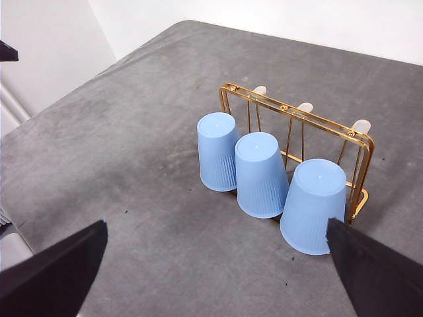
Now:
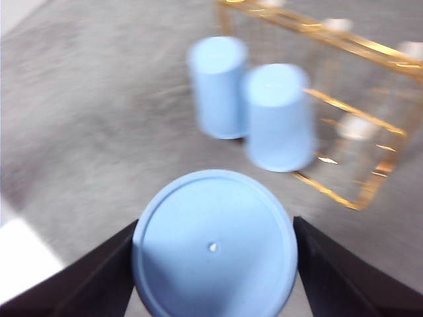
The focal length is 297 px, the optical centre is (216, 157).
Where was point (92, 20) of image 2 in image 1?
[121, 100]
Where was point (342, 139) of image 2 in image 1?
hidden
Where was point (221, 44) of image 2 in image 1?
[218, 116]
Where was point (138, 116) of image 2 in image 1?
[150, 174]
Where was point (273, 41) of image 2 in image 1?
[265, 119]
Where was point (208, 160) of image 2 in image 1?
[206, 211]
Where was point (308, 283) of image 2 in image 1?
on the gripper
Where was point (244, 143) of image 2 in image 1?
[237, 198]
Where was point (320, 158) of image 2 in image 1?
hidden
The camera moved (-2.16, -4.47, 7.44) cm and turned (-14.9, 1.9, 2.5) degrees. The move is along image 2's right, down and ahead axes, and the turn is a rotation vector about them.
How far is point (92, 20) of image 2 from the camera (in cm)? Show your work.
Match in image 1: (121, 100)
Lens distortion: small
Corrected for the turn = (121, 100) rotated by (14.9, -1.9, -2.5) degrees = (96, 17)
Shift in x = 96 - 92 = 4 px, too small to triangulate
Estimated depth ~ 64.5 cm
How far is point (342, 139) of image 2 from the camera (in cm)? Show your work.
Match in image 1: hidden, so can't triangulate
Estimated depth ~ 40.8 cm
